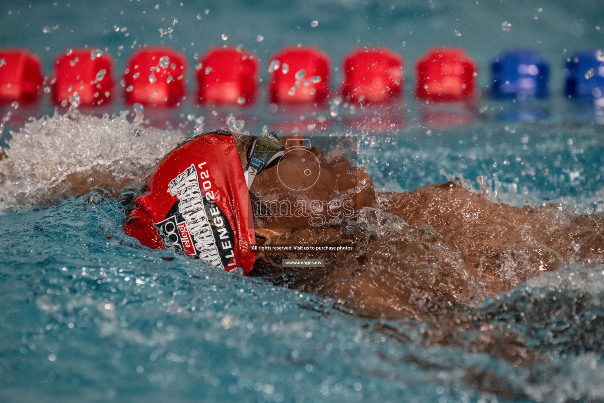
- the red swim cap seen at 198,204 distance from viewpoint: 67.2 centimeters
